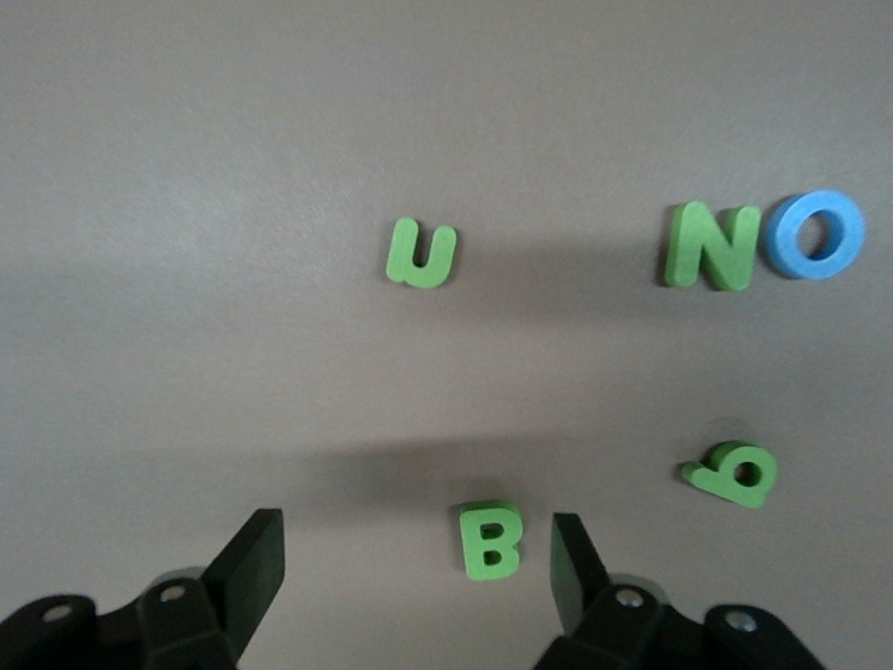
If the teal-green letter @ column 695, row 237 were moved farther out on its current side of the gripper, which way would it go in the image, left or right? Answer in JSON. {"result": "right"}
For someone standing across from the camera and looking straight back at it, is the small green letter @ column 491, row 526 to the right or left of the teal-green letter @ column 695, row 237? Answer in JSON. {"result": "right"}
